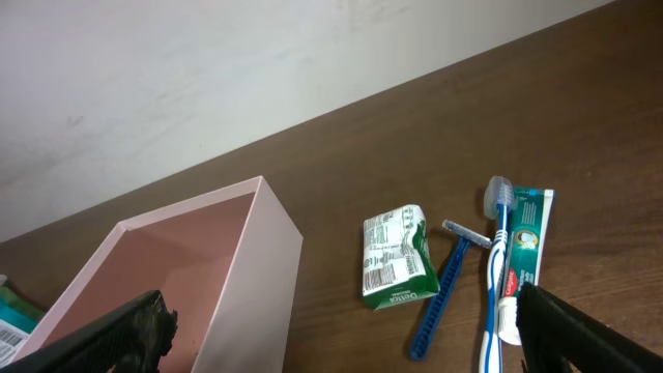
Between point (281, 25) and point (113, 321), the one that lies farther from the camera is point (281, 25).
In camera coordinates, point (481, 206) has a depth of 31.1 cm.
A straight line from point (481, 206) to point (510, 248) would be 6.8 cm long.
The distance between the lens and point (223, 122) is 63.8 cm.
In the real scene, point (366, 209) and point (113, 321) are separated by 31.2 cm, point to point.
The straight-line distance between point (223, 122) and point (643, 312) is 61.8 cm.
Given point (366, 209) and point (643, 312), the farther one from the lens is point (366, 209).
Point (510, 248) sits 24.8 cm from the camera.
